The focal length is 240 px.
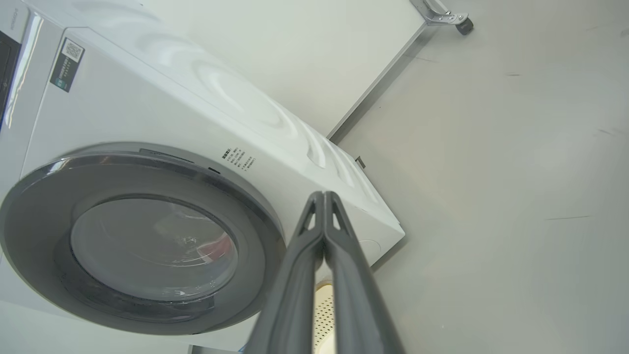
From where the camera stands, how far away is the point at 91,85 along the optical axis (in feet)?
0.92

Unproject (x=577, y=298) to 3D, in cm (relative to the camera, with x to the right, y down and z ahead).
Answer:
(34.8, 16.0, 29.7)

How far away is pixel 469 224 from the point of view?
461mm

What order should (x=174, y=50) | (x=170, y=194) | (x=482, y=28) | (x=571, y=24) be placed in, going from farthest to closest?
(x=482, y=28) > (x=571, y=24) > (x=174, y=50) > (x=170, y=194)

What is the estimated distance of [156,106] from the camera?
31.1 centimetres

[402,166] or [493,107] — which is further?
[402,166]

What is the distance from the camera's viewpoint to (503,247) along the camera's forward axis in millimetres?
397

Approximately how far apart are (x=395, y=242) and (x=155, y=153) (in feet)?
1.59

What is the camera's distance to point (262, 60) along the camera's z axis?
0.82 m

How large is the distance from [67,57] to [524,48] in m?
0.85

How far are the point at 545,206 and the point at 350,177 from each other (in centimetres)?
34.8

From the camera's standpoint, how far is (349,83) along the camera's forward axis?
3.015ft

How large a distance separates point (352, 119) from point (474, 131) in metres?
0.57

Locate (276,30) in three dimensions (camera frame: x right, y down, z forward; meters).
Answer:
(-0.117, -0.476, 0.780)

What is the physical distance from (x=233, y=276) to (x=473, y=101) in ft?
2.29

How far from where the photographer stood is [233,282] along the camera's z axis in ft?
1.62

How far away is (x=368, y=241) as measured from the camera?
516 mm

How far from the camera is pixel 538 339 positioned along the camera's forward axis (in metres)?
0.31

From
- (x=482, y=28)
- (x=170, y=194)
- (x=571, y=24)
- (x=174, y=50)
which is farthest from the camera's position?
(x=482, y=28)

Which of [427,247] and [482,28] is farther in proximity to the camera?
[482,28]

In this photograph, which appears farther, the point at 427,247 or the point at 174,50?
the point at 427,247

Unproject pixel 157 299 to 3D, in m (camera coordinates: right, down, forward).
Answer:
(-0.327, 0.260, 0.501)

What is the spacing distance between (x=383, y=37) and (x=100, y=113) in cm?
87.2
